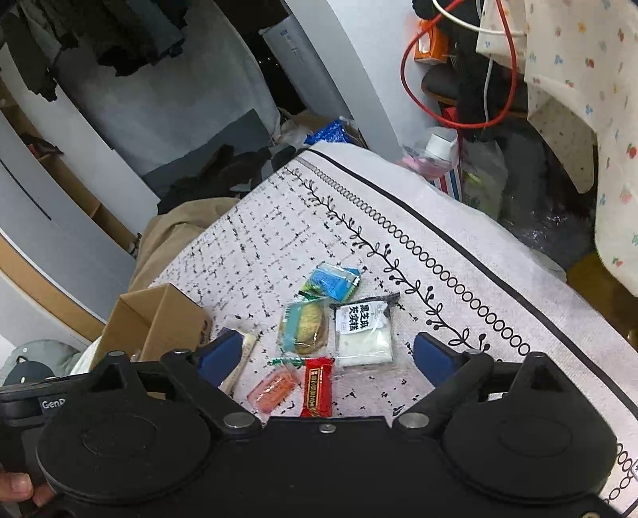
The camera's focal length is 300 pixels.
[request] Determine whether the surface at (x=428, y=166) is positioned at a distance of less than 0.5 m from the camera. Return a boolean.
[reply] false
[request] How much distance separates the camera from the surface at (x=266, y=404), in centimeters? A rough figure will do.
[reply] 27 cm
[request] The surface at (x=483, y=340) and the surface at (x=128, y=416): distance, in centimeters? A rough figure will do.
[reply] 25 cm
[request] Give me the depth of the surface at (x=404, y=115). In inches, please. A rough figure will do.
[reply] 33 in
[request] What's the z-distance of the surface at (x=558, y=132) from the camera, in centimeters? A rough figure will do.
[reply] 40 cm
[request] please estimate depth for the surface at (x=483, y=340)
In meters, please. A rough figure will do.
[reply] 0.22 m
